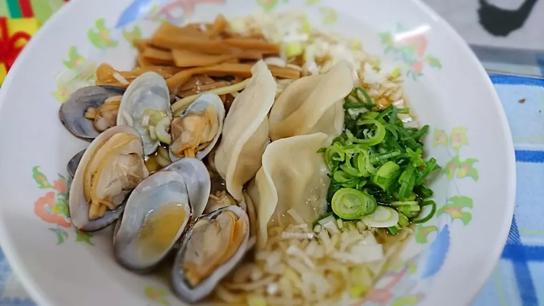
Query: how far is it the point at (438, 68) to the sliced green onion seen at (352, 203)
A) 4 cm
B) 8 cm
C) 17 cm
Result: B)
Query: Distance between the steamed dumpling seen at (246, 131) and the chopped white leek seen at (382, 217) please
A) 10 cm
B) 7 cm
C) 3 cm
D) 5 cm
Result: B)
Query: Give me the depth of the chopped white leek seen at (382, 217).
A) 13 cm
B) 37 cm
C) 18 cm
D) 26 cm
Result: D)
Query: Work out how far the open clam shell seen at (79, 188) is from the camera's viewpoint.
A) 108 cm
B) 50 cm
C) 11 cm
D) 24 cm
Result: D)
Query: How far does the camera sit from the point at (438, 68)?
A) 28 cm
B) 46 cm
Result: A)
